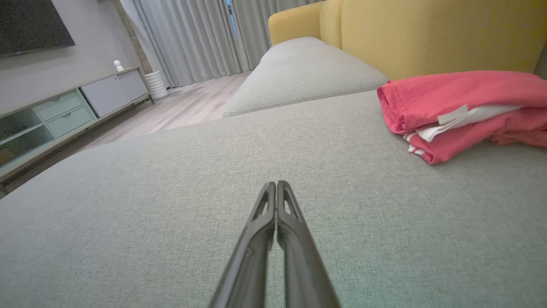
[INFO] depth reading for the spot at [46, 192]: 14 inches
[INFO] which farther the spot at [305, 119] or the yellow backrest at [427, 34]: the yellow backrest at [427, 34]
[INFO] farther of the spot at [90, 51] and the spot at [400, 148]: the spot at [90, 51]
